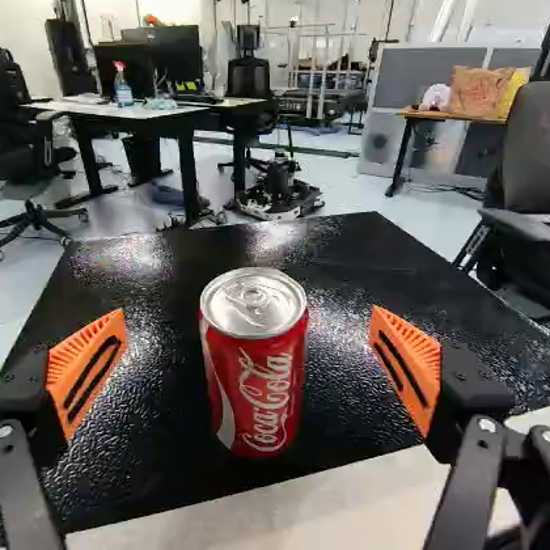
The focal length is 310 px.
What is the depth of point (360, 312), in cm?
30.3
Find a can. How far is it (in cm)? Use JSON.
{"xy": [254, 308], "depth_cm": 15.5}
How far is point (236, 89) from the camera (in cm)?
258.7
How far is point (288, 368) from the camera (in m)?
0.154
